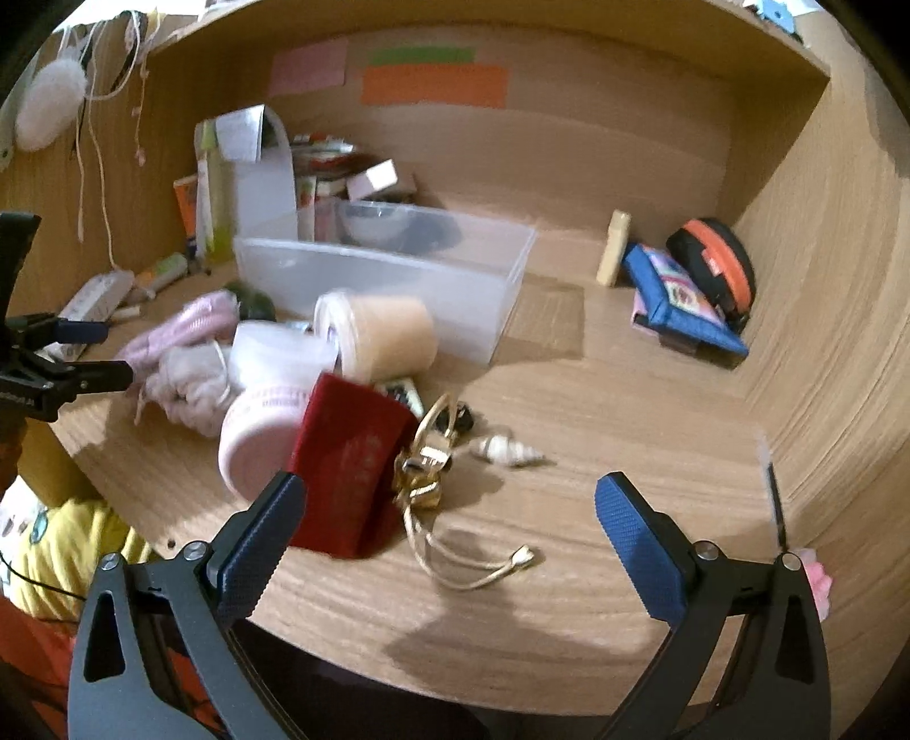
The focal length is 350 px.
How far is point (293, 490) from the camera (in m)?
0.095
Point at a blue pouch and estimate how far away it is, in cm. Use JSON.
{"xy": [677, 307], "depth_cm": 27.5}
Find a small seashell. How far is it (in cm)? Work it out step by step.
Location: (497, 448)
Edges: (473, 439), (534, 462)
Span in the image = √((534 − 473)² + (462 − 439)²) = 65 px
Physical span ≈ 3.8 cm
Depth = focal length × physical span ÷ span in the image = 350 × 3.8 ÷ 65 = 20.5 cm
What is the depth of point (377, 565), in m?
0.143
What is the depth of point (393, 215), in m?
0.361
